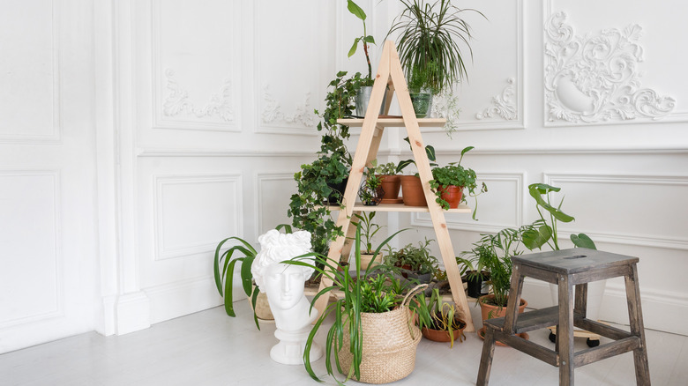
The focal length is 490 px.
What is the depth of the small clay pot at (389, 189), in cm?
263.7
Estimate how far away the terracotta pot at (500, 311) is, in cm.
243.1
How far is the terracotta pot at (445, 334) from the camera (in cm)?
238.7
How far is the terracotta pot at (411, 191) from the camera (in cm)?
251.4
